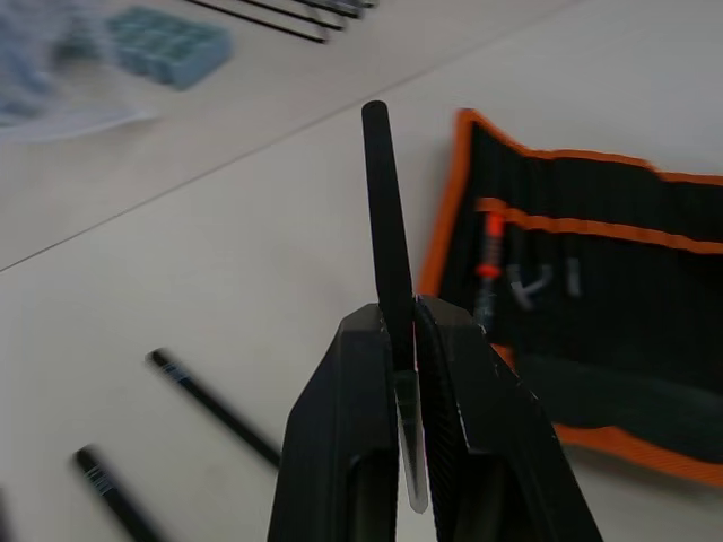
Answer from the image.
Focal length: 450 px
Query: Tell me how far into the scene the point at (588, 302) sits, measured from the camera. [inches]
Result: 8.6in
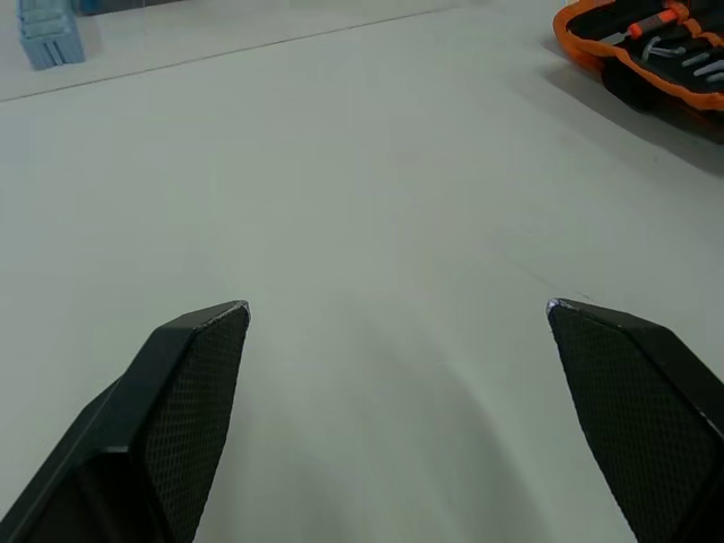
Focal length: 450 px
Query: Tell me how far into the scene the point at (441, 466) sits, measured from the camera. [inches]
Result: 4.8in
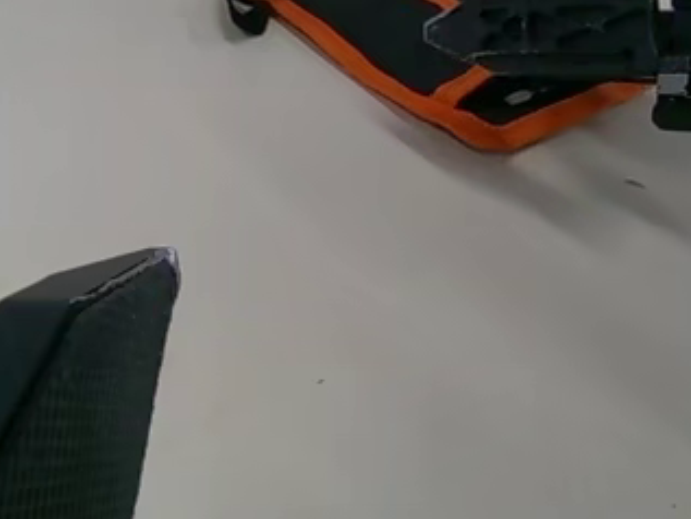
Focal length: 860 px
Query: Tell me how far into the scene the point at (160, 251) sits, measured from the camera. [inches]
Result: 3.9in
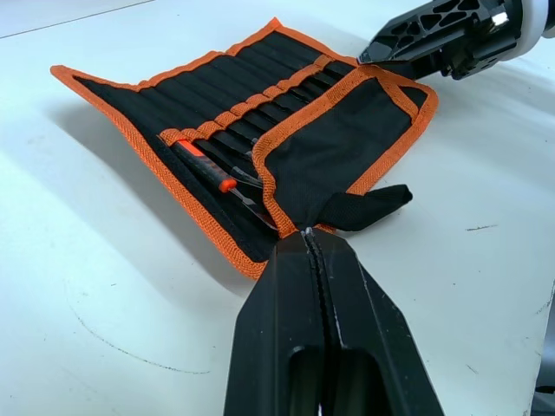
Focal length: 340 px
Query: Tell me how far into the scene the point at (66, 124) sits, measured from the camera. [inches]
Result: 7.6in
